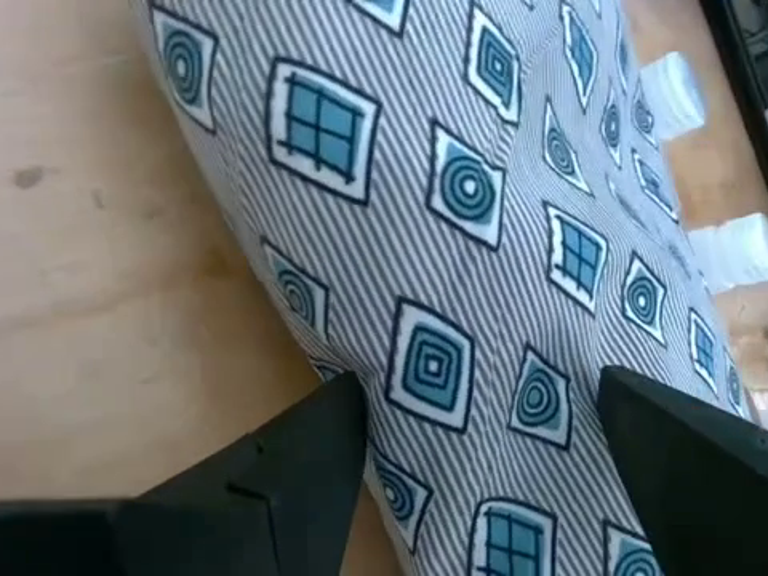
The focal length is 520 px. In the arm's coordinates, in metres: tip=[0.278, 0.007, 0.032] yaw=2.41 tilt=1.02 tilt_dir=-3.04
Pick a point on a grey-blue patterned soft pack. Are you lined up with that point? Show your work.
Grey-blue patterned soft pack: at (420, 133)
Where the gripper would land if it went straight down: (487, 384)
Offset right in the image ~ -0.035 m
Offset up in the image ~ 0.037 m
Image right, in the arm's axes = (cos(yaw), sin(yaw)) = (cos(2.41), sin(2.41)) = (-0.744, 0.668)
Image up, in the arm's axes = (-sin(yaw), cos(yaw)) = (-0.668, -0.744)
Move = offset right * image right + offset up * image up = -0.035 * (-0.744, 0.668) + 0.037 * (-0.668, -0.744) = (0.001, -0.051) m
Target = tip + move = (0.278, 0.007) + (0.001, -0.051) = (0.279, -0.044) m
Distance to move = sqrt(0.001**2 + (-0.051)**2) = 0.051 m
Lined up (within 0.02 m)? 0.051 >= 0.02, so no
